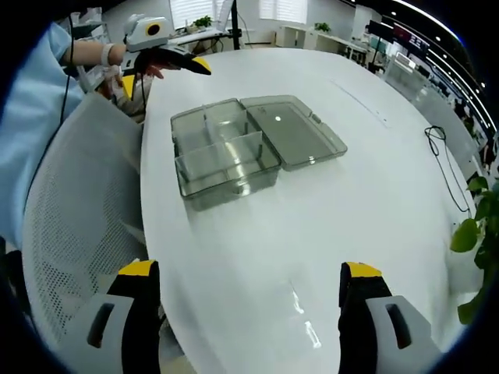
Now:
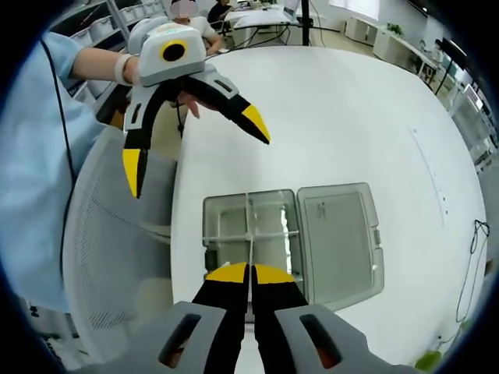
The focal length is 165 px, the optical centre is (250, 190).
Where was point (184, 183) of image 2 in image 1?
[150, 135]
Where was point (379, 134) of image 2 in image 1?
[300, 82]
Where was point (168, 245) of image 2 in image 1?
[136, 188]
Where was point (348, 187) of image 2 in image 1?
[279, 99]
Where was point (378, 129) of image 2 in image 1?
[299, 80]
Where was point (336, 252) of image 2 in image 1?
[286, 130]
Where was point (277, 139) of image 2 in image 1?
[220, 95]
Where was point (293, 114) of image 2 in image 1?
[229, 82]
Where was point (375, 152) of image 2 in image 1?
[299, 90]
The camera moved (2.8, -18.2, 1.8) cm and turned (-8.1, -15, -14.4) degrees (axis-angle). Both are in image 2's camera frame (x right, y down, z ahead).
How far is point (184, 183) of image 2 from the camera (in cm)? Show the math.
Match in image 1: (150, 135)
Lens distortion: too large to triangulate
Estimated depth ≈ 28.4 cm
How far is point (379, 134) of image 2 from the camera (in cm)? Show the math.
Match in image 1: (300, 82)
Lens distortion: too large to triangulate
Estimated depth ≈ 26.9 cm
